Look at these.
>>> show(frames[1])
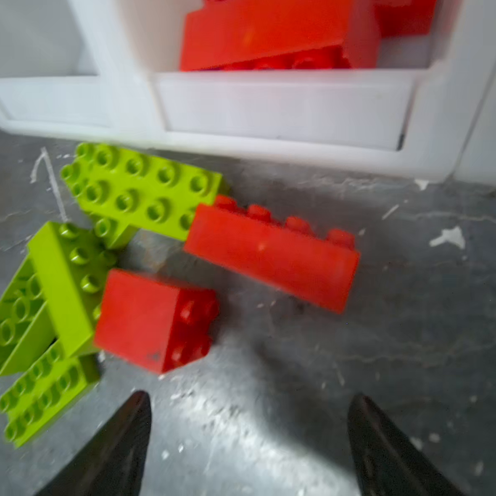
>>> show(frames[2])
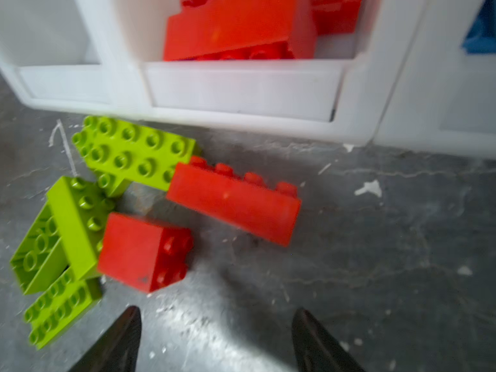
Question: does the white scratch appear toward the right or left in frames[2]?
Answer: Right.

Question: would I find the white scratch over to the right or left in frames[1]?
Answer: Right.

